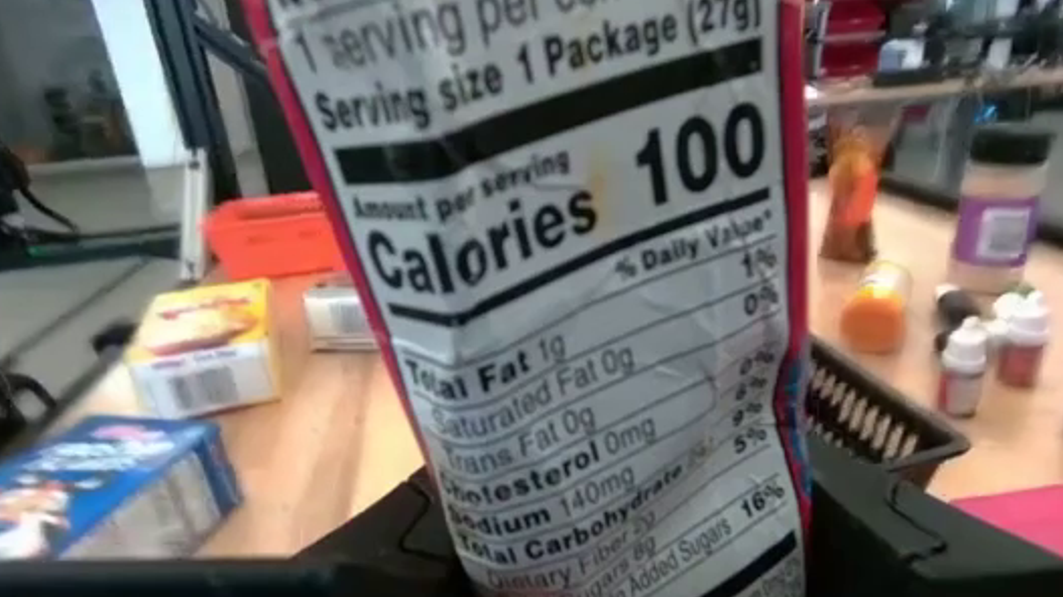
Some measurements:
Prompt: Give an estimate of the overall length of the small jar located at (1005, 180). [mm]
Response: 109 millimeters

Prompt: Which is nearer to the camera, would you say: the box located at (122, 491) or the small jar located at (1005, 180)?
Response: The box

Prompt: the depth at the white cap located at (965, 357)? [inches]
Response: 12.0 inches

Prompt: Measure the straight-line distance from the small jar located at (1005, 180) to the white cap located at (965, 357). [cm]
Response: 18.8 centimeters

